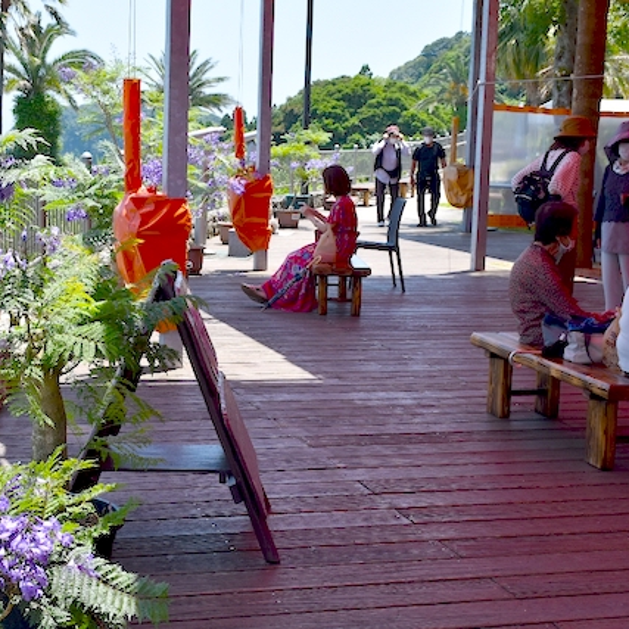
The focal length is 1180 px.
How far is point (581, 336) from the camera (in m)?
5.258
